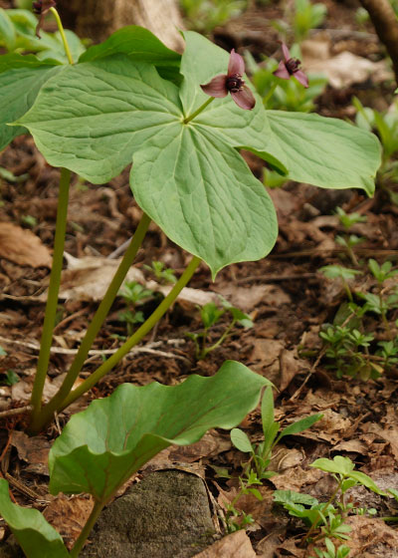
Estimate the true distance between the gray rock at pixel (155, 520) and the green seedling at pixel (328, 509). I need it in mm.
116 mm
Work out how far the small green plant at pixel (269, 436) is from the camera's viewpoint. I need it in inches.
25.3 in
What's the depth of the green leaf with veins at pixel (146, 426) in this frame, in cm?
57.5 cm
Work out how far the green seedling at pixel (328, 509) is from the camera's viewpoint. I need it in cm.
59.7 cm
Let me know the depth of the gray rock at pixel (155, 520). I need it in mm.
600 mm
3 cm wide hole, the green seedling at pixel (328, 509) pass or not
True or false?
false
